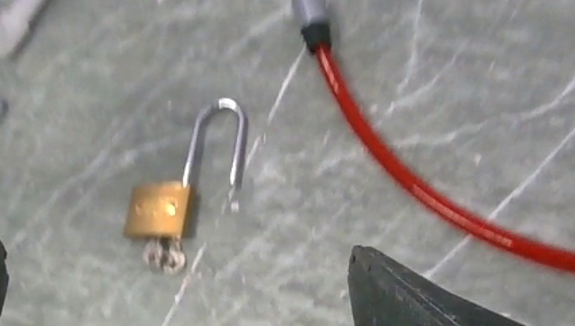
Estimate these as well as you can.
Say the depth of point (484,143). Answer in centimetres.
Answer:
42.8 centimetres
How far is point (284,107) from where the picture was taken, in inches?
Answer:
19.2 inches
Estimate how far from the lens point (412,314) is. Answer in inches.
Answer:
4.2 inches
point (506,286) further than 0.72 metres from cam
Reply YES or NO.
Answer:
NO
